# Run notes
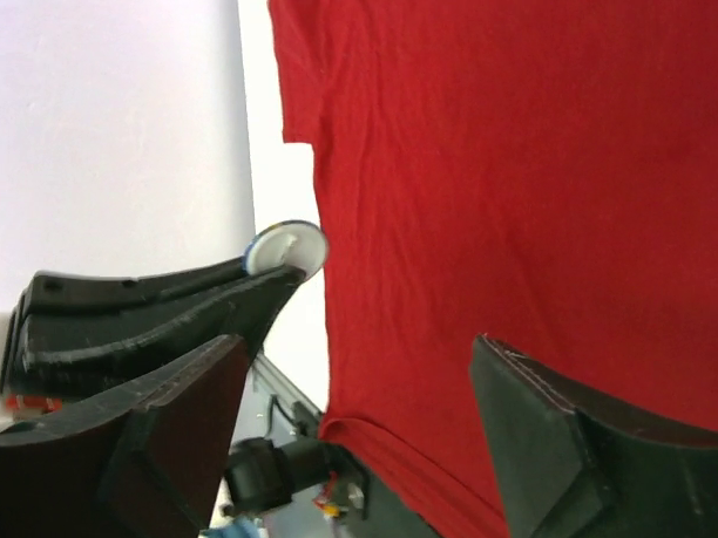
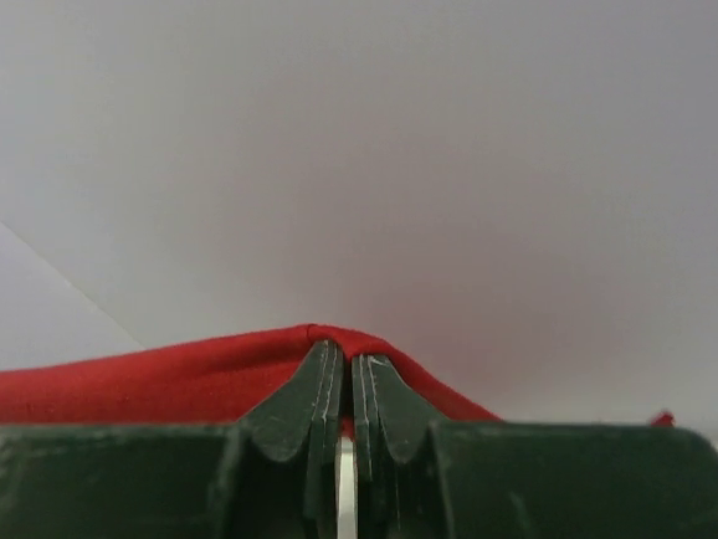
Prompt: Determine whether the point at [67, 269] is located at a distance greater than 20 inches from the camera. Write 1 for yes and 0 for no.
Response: 1

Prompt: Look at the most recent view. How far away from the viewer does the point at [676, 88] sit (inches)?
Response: ~14.4 inches

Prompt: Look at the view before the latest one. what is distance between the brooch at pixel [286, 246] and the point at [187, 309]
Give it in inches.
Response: ~2.1 inches

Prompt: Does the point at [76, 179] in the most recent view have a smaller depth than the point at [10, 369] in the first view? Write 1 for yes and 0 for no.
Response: 0

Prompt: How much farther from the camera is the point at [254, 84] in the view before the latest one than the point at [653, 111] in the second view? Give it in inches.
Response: 11.5 inches

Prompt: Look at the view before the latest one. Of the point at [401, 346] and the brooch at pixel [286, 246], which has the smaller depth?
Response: the brooch at pixel [286, 246]

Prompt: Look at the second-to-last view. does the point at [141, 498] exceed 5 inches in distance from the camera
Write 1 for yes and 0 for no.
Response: 0

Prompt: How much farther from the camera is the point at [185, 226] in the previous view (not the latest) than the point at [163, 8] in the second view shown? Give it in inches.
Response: 12.0 inches

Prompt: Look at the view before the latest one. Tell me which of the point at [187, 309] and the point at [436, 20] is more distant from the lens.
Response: the point at [436, 20]

